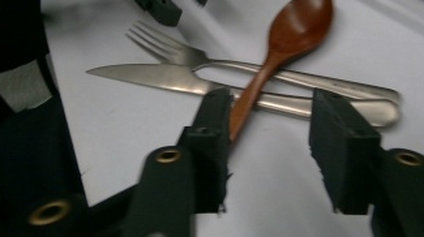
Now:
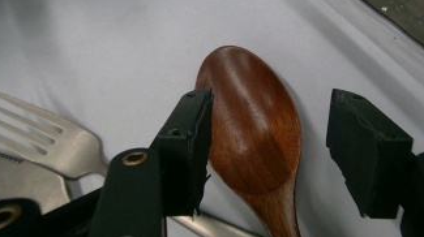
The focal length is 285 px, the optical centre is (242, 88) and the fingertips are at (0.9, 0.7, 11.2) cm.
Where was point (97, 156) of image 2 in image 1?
[205, 59]
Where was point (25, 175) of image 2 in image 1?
[163, 70]
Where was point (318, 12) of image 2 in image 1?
out of view
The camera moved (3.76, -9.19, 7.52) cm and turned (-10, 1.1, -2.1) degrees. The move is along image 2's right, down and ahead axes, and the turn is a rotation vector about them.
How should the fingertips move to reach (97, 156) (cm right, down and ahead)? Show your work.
Match in image 1: (205, 59)
Lens distortion: small
Without the rotation = (205, 59) rotated by (10, -1.1, 2.1) degrees = (200, 6)
Disparity in y = 6 − 156 = -150 px
Pixels from centre = 6 − 88 = -82 px
Depth = (focal length × move down − pixels from centre × move ahead) ÷ disparity = (285 × (-9.19) − (-82) × 7.52) ÷ (-150) = (-2619.15 − (-616.64)) ÷ (-150) = -2002.51 ÷ (-150) = 13.4 cm
Right of the camera = (x − centre x) × depth ÷ focal length = (97 − 242) × 13.4 ÷ 285 = -6.8 cm
Down from the camera = (y − centre y) × depth ÷ focal length = (156 − 88) × 13.4 ÷ 285 = 3.2 cm
Offset = (right, down, depth) − fingertips = (-6.8, 3.2, 13.4) − (0.9, 0.7, 11.2) = (-7.7, 2.5, 2.2) cm
Between the fingers? no
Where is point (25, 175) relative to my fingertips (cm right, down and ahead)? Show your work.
Match in image 1: (163, 70)
Lens distortion: small
Without the rotation = (163, 70) rotated by (10, -1.1, 2.1) degrees = (156, 16)
Disparity in y = 16 − 175 = -159 px
Pixels from centre = 16 − 88 = -72 px
Depth = (focal length × move down − pixels from centre × move ahead) ÷ disparity = (285 × (-9.19) − (-72) × 7.52) ÷ (-159) = (-2619.15 − (-541.44)) ÷ (-159) = -2077.71 ÷ (-159) = 13.1 cm
Right of the camera = (x − centre x) × depth ÷ focal length = (25 − 242) × 13.1 ÷ 285 = -10.0 cm
Down from the camera = (y − centre y) × depth ÷ focal length = (175 − 88) × 13.1 ÷ 285 = 4.0 cm
Offset = (right, down, depth) − fingertips = (-10.0, 4.0, 13.1) − (0.9, 0.7, 11.2) = (-10.9, 3.3, 1.9) cm
Between the fingers? no
